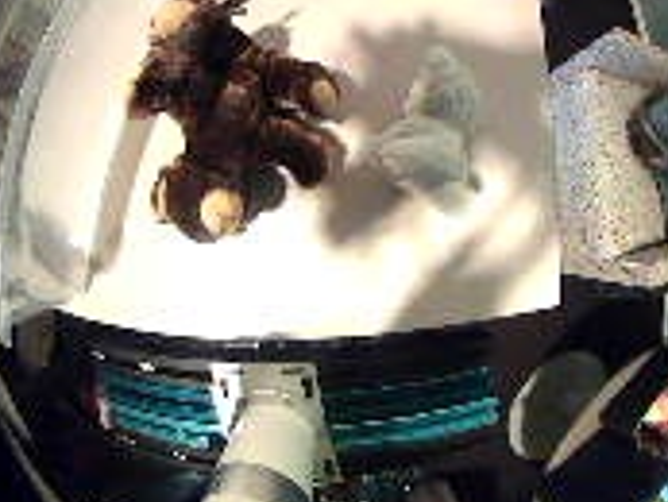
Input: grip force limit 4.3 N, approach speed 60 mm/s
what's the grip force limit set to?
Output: 4.3 N
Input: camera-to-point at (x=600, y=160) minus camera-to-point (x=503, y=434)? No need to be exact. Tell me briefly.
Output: Roughly -0.54 m.
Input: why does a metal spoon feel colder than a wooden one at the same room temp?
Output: Metal conducts heat away from your hand faster than wood does.
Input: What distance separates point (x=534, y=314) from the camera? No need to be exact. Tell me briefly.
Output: I'd say 1.06 m.
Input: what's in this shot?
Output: A dark brown lumpy plush-like object and a smaller grey-green soft item sit on a bright white surface, with teal-striped gripper hardware along the bottom and a speckled pale object at the right.
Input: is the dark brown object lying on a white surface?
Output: Yes, it is.
